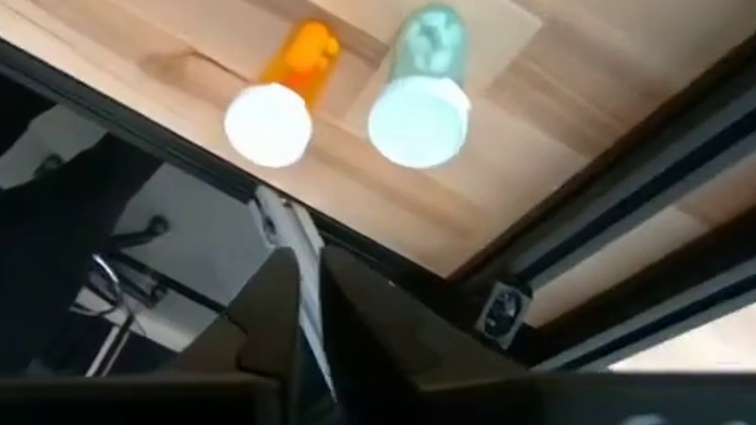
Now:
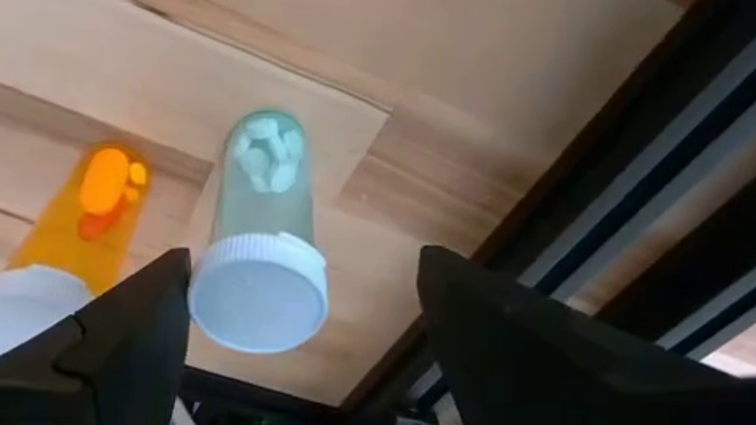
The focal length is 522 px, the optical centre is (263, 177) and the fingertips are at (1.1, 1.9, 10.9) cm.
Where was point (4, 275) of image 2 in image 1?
[249, 88]
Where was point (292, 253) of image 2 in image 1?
[449, 93]
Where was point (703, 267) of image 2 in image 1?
out of view
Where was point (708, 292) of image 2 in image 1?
out of view
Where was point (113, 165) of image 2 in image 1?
[316, 36]
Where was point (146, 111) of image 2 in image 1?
out of view
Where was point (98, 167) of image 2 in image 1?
[305, 35]
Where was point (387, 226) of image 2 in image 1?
[524, 121]
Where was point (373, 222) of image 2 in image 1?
[512, 115]
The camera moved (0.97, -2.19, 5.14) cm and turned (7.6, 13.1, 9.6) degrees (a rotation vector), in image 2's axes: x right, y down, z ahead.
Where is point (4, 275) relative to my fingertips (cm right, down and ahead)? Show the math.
In image 1: (249, 88)
Lens distortion: small
With the camera's turn undone = (249, 88) rotated by (-7.6, -13.1, -9.6) degrees = (119, 170)
Shift in x = 119 - 4 = 115 px
Pixels from centre = 119 - 263 = -144 px
Depth = (focal length × move right - pixels from centre × move ahead) / shift = (522 × 0.97 - (-144) × 5.14) / 115 = (506.34 - (-740.16)) / 115 = 1246.5 / 115 = 10.8 cm
Right of the camera = (x - centre x) × depth / focal length = (4 - 263) × 10.8 / 522 = -5.4 cm
Down from the camera = (y - centre y) × depth / focal length = (275 - 177) × 10.8 / 522 = 2.0 cm
Offset = (right, down, depth) - fingertips = (-5.4, 2.0, 10.8) - (1.1, 1.9, 10.9) = (-6.5, 0.1, -0.1) cm
Between the fingers? no
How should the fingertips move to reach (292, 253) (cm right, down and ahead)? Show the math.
In image 1: (449, 93)
Lens distortion: small
With the camera's turn undone = (449, 93) rotated by (-7.6, -13.1, -9.6) degrees = (312, 147)
Shift in y = 147 - 253 = -106 px
Pixels from centre = 147 - 177 = -30 px
Depth = (focal length × move down - pixels from centre × move ahead) / shift = (522 × (-2.19) - (-30) × 5.14) / (-106) = (-1143.18 - (-154.2)) / (-106) = -988.98 / (-106) = 9.3 cm
Right of the camera = (x - centre x) × depth / focal length = (292 - 263) × 9.3 / 522 = 0.5 cm
Down from the camera = (y - centre y) × depth / focal length = (253 - 177) × 9.3 / 522 = 1.4 cm
Offset = (right, down, depth) - fingertips = (0.5, 1.4, 9.3) - (1.1, 1.9, 10.9) = (-0.6, -0.5, -1.6) cm
Between the fingers? maybe
